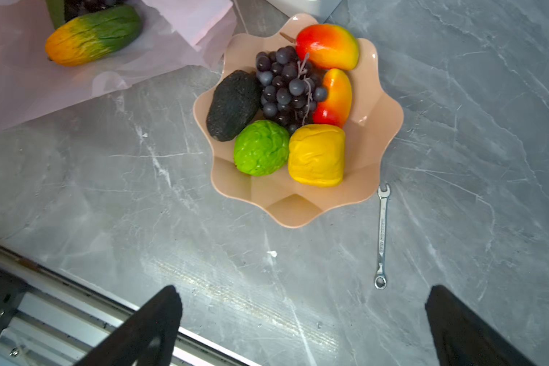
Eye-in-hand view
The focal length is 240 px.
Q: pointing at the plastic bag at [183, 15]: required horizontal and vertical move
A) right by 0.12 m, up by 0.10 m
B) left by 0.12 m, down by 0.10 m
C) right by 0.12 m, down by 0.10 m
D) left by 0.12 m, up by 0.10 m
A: D
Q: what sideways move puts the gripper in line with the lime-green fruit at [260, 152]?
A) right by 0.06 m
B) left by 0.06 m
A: B
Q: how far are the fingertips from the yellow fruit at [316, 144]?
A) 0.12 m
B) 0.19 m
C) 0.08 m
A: B
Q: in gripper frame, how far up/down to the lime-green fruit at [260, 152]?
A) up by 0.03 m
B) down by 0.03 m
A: B
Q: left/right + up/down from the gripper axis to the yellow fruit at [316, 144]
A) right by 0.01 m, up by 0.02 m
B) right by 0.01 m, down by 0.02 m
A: B
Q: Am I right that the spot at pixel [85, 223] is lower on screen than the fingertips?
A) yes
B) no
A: B
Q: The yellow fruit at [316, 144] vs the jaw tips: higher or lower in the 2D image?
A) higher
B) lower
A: A
